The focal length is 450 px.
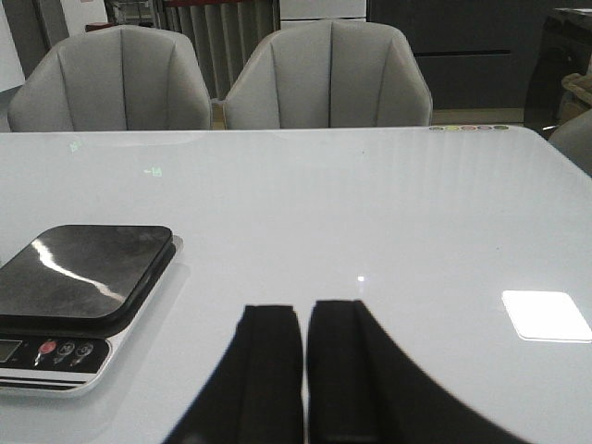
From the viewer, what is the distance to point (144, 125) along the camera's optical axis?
3.872 ft

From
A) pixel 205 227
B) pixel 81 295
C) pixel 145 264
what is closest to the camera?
pixel 81 295

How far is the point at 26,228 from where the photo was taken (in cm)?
56.0

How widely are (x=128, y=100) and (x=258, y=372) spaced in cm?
121.8

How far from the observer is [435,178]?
63.8cm

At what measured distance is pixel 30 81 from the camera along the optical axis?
1.101 meters

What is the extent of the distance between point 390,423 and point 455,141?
76.0 cm

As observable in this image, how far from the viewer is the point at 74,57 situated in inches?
44.77

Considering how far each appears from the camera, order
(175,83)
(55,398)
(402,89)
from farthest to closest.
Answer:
(175,83), (402,89), (55,398)

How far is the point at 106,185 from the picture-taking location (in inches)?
26.42

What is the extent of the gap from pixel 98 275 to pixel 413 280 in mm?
282

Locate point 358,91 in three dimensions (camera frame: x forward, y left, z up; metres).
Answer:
(1.094, -0.156, 0.288)

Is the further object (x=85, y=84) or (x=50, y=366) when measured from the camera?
(x=85, y=84)

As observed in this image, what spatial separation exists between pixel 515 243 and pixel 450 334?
16.8cm

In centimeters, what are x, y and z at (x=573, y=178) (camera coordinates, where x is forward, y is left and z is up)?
(61.4, -37.4, 4.3)

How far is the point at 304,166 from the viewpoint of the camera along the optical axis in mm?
697

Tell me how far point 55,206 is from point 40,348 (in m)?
0.326

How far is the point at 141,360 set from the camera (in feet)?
1.153

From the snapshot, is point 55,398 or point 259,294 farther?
point 259,294

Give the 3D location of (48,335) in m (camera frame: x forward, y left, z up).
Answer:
(0.345, 0.184, -0.093)

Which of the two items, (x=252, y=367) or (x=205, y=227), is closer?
(x=252, y=367)

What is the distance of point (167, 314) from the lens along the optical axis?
398 millimetres

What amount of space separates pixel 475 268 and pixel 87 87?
1.061 m
